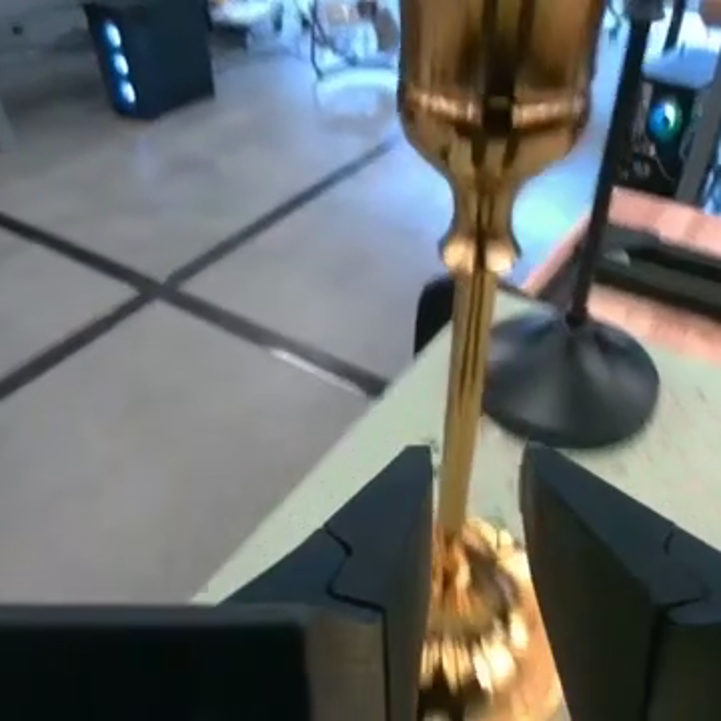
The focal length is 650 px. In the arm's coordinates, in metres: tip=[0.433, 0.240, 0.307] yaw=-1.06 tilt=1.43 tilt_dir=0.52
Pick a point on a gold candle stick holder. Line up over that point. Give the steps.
Gold candle stick holder: pixel (493, 53)
Where the gripper would land: (480, 480)
Offset right in the picture ≈ 0.003 m
Offset up in the picture ≈ 0.003 m
Picture right, in the arm's axes = (cos(yaw), sin(yaw)) = (cos(-1.06), sin(-1.06)) = (0.489, -0.872)
Picture up, in the arm's axes = (-sin(yaw), cos(yaw)) = (0.872, 0.489)
Move = offset right * picture right + offset up * picture up = 0.003 * (0.489, -0.872) + 0.003 * (0.872, 0.489) = (0.004, -0.001) m
Target = tip + move = (0.433, 0.240) + (0.004, -0.001) = (0.437, 0.239) m
Length of the move = sqrt(0.004^2 + (-0.001)^2) = 0.004 m
Lined up to begin with (within 0.02 m)? 0.004 < 0.02, so yes
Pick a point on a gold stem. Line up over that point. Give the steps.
Gold stem: pixel (477, 281)
Where the gripper would land: (480, 480)
Offset right in the picture ≈ 0.000 m
Offset up in the picture ≈ 0.010 m
Picture right, in the arm's axes = (cos(yaw), sin(yaw)) = (cos(-1.06), sin(-1.06)) = (0.489, -0.872)
Picture up, in the arm's axes = (-sin(yaw), cos(yaw)) = (0.872, 0.489)
Move = offset right * picture right + offset up * picture up = 0.000 * (0.489, -0.872) + 0.010 * (0.872, 0.489) = (0.009, 0.005) m
Target = tip + move = (0.433, 0.240) + (0.009, 0.005) = (0.442, 0.245) m
Length of the move = sqrt(0.009^2 + 0.005^2) = 0.010 m
Lined up to begin with (within 0.02 m)? 0.010 < 0.02, so yes
